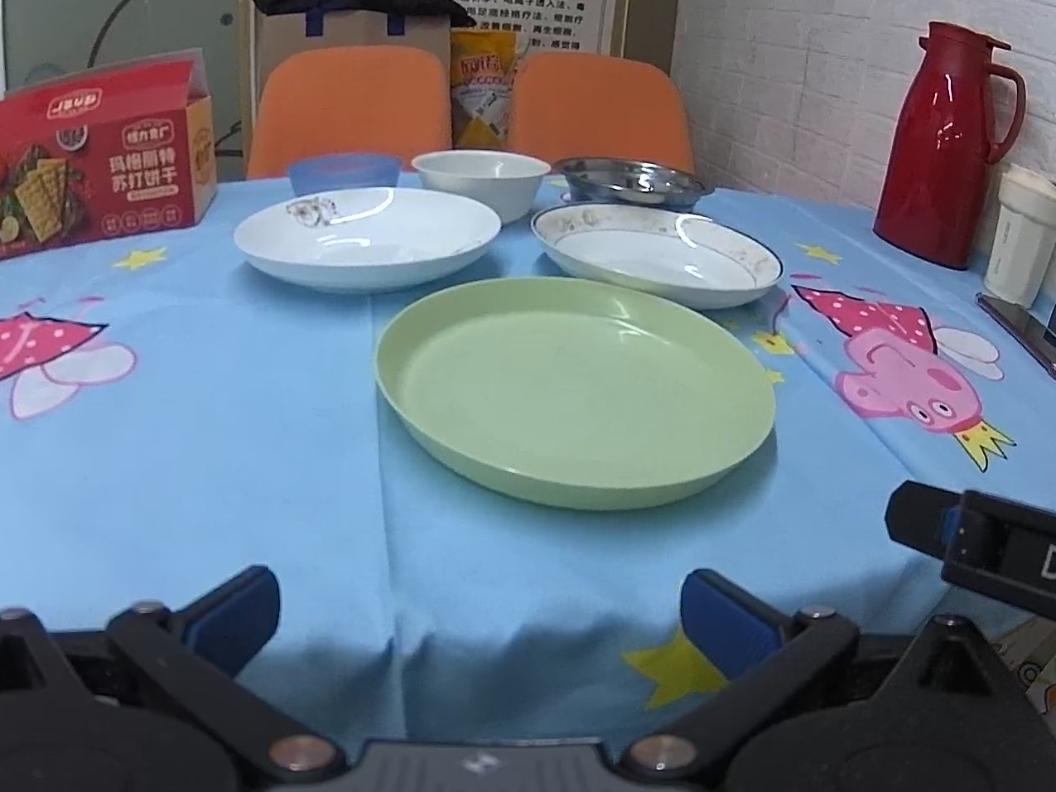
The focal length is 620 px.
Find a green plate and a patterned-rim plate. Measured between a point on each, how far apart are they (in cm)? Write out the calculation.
Green plate: pixel (576, 390), depth ≈ 28.5 cm
Patterned-rim plate: pixel (658, 253), depth ≈ 44.4 cm
Difference across the image ≈ 14.4 cm
Depth difference = 44.4 - 28.5 = 15.9 cm
Distance = √(difference across the image² + depth difference²) = √(14.4² + 15.9²) = 21.5 cm
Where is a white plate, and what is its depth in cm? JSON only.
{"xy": [368, 237], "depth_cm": 45.0}
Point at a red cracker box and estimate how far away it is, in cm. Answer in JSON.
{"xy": [87, 158], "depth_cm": 41.8}
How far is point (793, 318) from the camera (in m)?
0.373
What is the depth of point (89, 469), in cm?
21.7
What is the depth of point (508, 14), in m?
1.287
